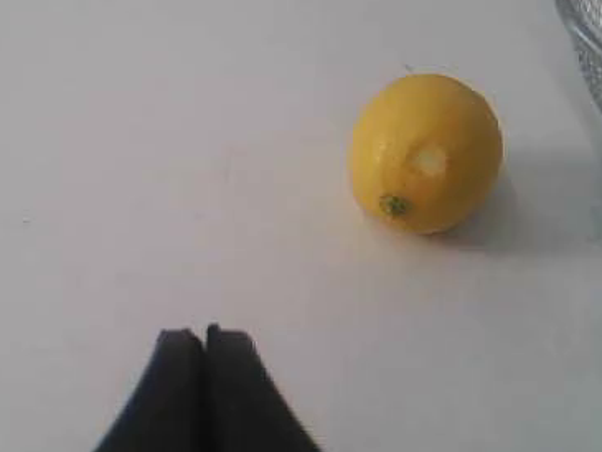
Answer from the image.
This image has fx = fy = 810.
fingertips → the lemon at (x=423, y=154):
18.8 centimeters.
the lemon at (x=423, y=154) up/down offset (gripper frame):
Down by 2.2 centimeters.
